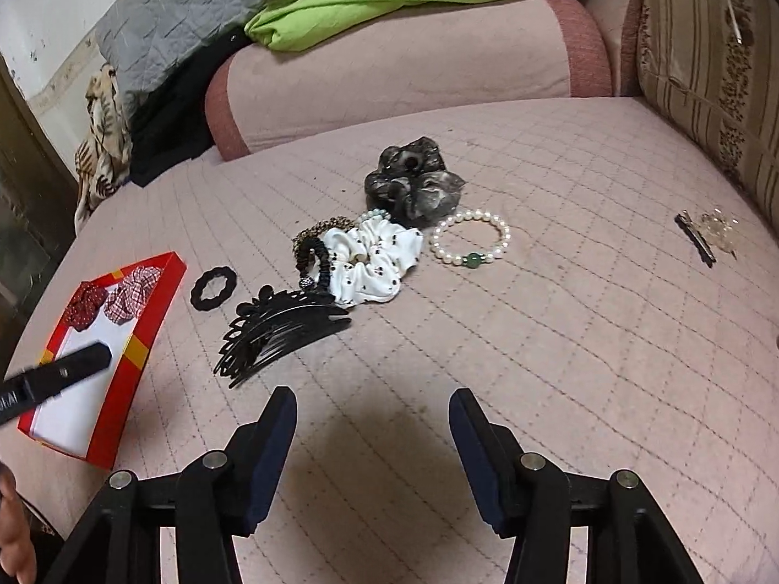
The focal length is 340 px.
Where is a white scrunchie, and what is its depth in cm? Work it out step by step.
Pixel: (372, 257)
Opposite edges: (333, 266), (420, 252)
Span in the image = sqrt((420 - 333)**2 + (266 - 252)**2) = 88 px
Physical span ~ 6.8 cm
Depth = focal length * physical span / span in the image = 340 * 6.8 / 88 = 26.3 cm
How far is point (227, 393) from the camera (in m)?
0.25
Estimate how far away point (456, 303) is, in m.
0.24
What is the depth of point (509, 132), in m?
0.37
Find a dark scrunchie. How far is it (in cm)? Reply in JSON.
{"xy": [205, 305], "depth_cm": 31.5}
